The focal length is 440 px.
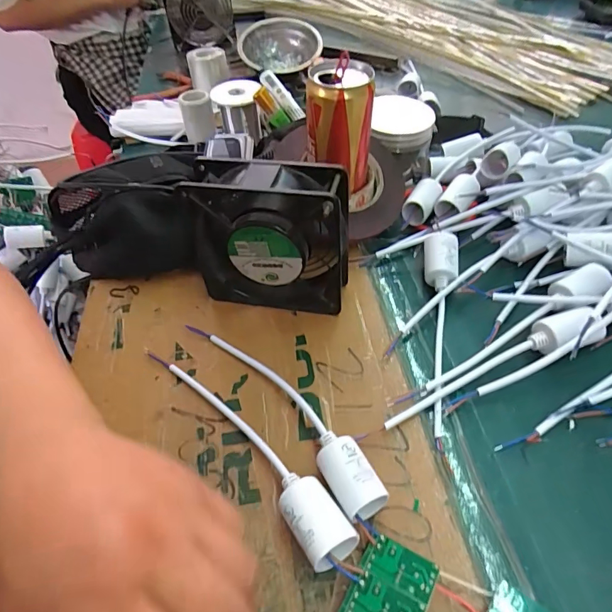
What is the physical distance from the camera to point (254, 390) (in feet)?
1.09

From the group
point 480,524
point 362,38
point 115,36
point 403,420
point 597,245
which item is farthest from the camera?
point 115,36

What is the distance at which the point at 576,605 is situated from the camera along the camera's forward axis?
0.24m

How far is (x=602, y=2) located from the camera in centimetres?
83.0

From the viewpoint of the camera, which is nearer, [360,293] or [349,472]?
[349,472]

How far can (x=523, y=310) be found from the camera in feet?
1.17

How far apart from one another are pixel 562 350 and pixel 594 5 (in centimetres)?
87.7

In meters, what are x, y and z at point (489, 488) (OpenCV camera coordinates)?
(0.115, 0.115, 0.278)

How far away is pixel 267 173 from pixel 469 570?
28.5cm

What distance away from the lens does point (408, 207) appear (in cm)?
43.6

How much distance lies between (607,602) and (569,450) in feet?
0.28

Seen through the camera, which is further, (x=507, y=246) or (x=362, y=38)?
(x=362, y=38)

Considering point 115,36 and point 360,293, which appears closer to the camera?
point 360,293

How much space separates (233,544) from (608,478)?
237 mm

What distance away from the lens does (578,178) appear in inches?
16.55

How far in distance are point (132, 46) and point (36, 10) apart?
0.21 meters

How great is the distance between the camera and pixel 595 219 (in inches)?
15.90

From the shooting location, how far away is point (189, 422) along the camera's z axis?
319 mm

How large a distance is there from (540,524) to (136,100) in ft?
2.38

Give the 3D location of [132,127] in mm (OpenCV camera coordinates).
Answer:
(-232, -239, 590)

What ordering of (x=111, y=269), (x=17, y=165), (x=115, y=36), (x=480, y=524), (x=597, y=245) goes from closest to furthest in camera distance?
(x=480, y=524)
(x=597, y=245)
(x=111, y=269)
(x=17, y=165)
(x=115, y=36)

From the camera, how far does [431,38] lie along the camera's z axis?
77.3cm

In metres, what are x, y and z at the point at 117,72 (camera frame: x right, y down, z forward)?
(-0.464, -0.575, 1.085)
